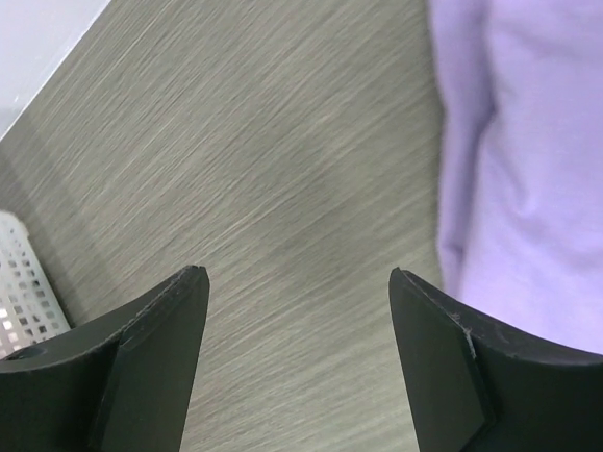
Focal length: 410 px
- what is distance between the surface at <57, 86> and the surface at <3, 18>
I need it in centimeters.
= 7.0
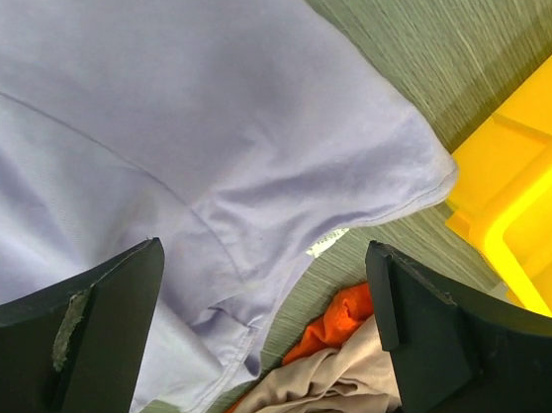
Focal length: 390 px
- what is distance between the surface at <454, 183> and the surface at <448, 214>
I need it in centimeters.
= 7.5
